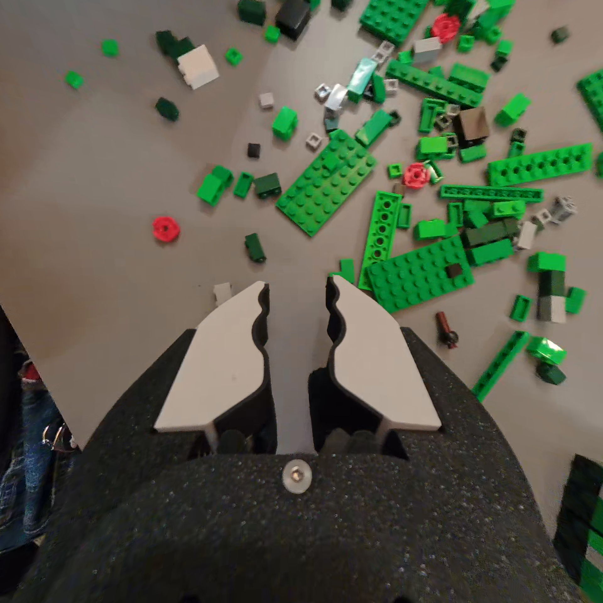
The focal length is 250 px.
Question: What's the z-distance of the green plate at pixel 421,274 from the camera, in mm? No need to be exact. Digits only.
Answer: 160

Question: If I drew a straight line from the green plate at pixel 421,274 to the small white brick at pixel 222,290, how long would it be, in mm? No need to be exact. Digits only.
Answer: 125

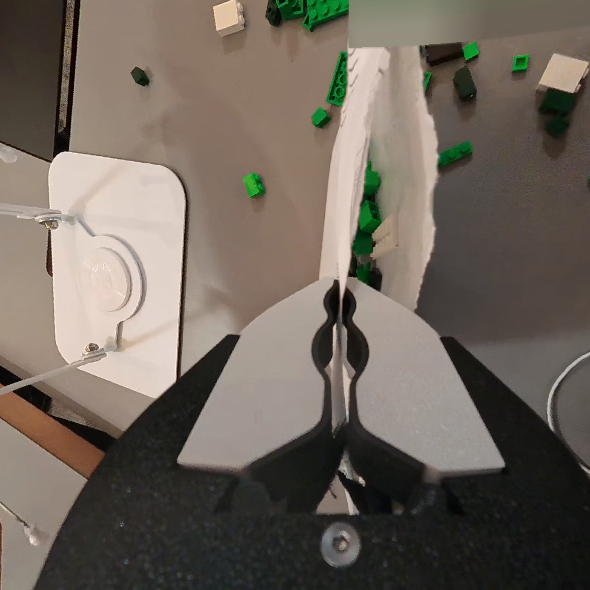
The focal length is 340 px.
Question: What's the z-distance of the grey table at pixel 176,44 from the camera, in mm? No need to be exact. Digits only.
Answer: 298

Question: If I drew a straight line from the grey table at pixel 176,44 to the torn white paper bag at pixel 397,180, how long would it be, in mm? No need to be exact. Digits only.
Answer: 270

